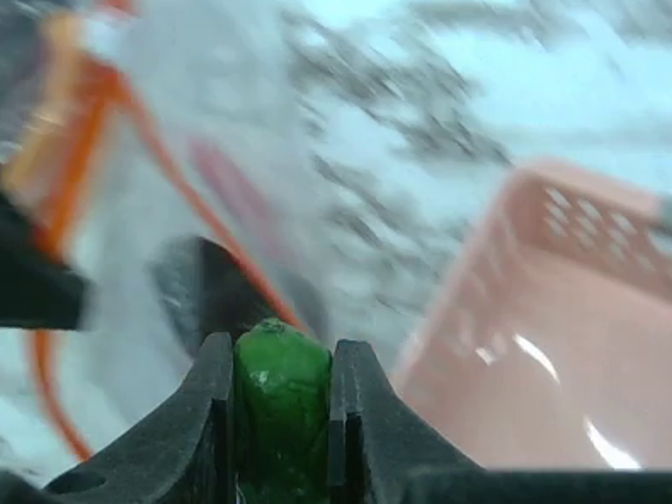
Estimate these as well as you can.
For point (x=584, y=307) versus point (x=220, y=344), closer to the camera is point (x=220, y=344).
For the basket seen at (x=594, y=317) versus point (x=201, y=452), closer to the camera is point (x=201, y=452).
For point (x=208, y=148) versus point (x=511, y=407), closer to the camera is point (x=511, y=407).
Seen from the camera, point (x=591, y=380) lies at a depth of 0.336 m.
